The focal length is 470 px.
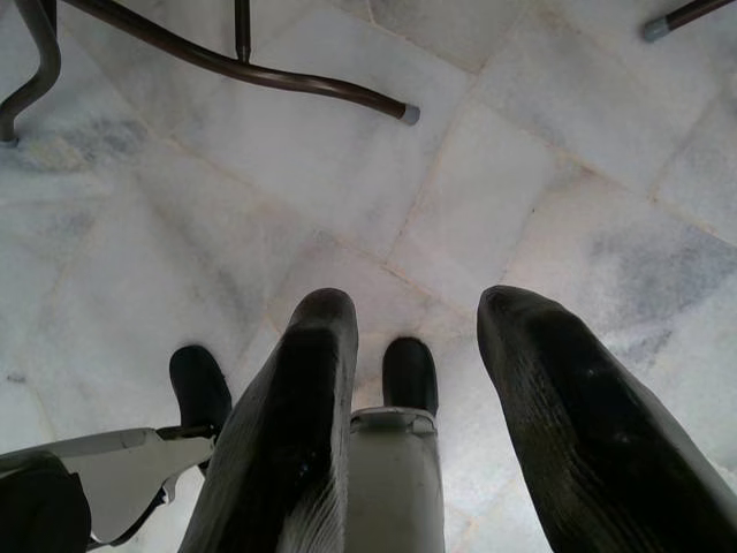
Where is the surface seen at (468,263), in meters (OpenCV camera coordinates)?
(0.137, -0.014, 0.644)

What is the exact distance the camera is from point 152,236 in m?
0.698

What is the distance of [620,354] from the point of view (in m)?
0.619

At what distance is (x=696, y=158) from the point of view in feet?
2.032

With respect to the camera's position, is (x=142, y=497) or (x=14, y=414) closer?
(x=142, y=497)

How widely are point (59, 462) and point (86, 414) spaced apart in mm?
388

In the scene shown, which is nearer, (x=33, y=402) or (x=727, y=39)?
(x=727, y=39)

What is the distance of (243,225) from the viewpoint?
68.3 centimetres

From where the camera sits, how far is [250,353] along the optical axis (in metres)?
0.670

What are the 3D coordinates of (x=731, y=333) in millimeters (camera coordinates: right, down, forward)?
(475, 78, 604)

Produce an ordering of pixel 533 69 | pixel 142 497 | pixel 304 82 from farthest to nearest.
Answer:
1. pixel 533 69
2. pixel 304 82
3. pixel 142 497

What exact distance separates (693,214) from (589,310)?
0.188 metres

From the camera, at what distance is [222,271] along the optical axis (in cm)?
68.2

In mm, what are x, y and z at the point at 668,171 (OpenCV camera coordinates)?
(405, -139, 623)

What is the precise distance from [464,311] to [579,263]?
169mm

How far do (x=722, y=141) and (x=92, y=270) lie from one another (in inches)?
36.10

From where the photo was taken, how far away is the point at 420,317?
2.121 ft

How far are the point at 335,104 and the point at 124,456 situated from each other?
1.696ft

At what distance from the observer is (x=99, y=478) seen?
15.47 inches

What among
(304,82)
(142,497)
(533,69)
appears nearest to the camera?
(142,497)

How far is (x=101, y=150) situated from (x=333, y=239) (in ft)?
1.296

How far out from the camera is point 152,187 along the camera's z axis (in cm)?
70.3
